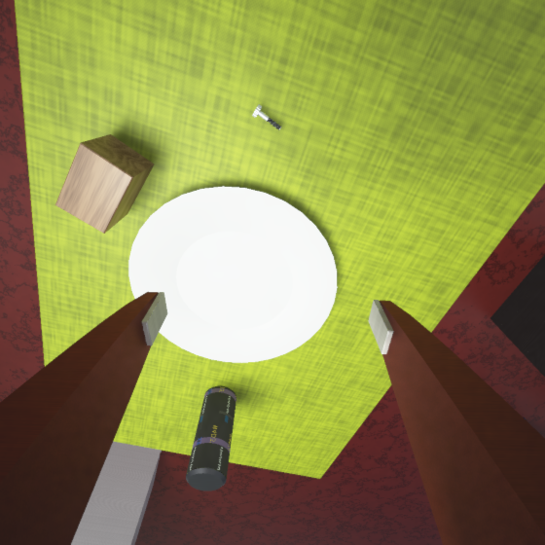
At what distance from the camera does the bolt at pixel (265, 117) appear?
30.0 cm

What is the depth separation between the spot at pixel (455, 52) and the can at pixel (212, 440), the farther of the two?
14.7 cm

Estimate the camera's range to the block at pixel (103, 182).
28.3 cm

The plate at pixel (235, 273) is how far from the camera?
39.5 cm

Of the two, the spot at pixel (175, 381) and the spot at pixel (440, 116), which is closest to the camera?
the spot at pixel (440, 116)

